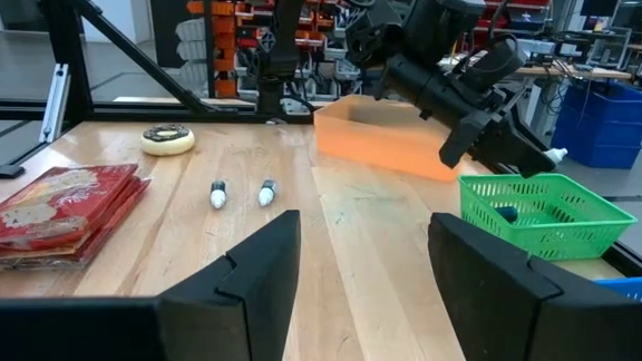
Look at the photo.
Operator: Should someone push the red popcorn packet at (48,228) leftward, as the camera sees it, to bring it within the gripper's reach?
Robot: No.
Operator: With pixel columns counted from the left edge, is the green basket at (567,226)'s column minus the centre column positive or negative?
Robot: Positive.
